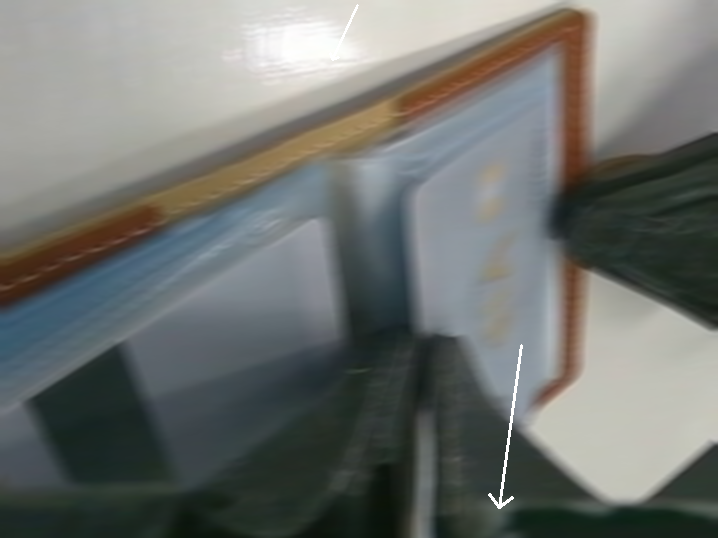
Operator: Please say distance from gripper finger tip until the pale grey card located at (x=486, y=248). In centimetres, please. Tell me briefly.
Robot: The separation between the fingertips and the pale grey card located at (x=486, y=248) measures 2.6 cm.
